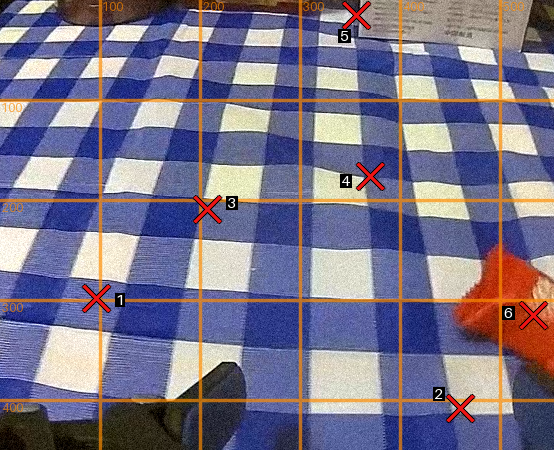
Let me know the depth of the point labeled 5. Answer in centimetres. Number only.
43.2
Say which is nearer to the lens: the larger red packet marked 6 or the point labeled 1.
larger red packet marked 6
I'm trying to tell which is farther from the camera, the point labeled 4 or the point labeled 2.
point labeled 4
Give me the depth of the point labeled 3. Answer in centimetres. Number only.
27.3
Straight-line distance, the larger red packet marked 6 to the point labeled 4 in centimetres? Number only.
12.2
